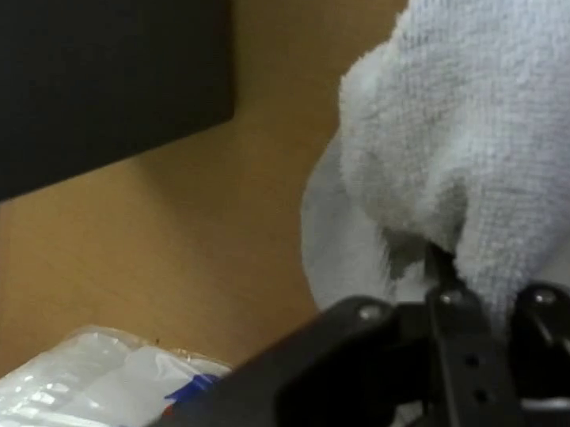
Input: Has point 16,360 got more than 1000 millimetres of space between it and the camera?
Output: no
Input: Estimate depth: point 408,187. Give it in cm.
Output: 13.9 centimetres, roughly.
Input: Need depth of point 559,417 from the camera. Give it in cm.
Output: I'd estimate 8.9 centimetres.
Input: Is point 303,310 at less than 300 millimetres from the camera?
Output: no
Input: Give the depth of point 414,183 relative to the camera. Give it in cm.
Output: 13.8 centimetres from the camera.
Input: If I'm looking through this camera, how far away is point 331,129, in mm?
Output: The camera is 369 millimetres from point 331,129.
